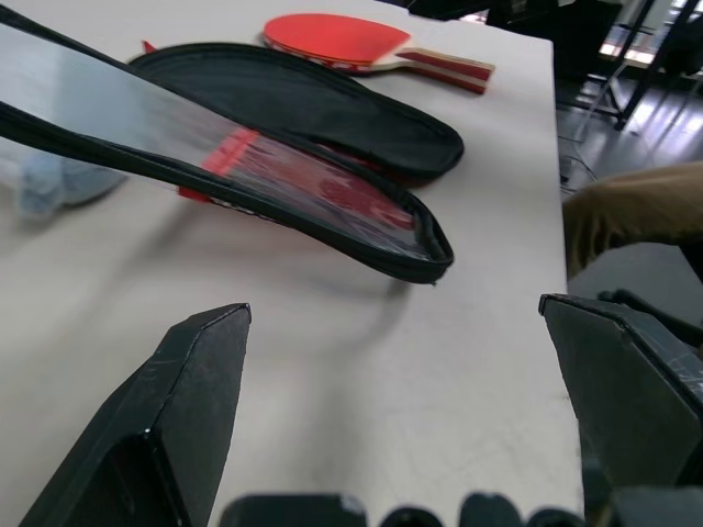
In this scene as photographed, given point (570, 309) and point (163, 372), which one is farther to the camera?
point (570, 309)

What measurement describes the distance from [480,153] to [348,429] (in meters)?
0.23

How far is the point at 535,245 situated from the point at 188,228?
0.18 metres

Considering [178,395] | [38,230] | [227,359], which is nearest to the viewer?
[178,395]

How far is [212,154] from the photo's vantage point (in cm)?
17.9

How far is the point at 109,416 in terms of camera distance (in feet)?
0.20

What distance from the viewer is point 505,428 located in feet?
0.52

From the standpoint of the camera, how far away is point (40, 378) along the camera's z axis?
0.486 feet

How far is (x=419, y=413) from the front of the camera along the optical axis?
160mm

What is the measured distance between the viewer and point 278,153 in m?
0.22

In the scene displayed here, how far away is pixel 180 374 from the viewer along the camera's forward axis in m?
0.07

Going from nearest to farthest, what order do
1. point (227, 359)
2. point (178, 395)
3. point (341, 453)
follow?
point (178, 395) < point (227, 359) < point (341, 453)

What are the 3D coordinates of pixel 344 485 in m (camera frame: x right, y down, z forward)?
(-0.003, 0.068, 0.137)

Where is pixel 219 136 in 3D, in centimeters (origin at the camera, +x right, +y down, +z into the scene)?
(-6.1, -5.9, 19.7)

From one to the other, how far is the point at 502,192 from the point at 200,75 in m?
0.23

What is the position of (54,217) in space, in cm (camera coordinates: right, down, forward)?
(-14.1, -2.3, 20.4)

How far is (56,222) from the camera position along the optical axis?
20.2 cm

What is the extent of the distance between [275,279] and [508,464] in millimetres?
118

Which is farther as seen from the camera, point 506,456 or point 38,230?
point 38,230

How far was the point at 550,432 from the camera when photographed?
0.16m

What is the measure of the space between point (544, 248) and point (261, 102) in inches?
8.39

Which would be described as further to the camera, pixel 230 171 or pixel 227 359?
pixel 230 171
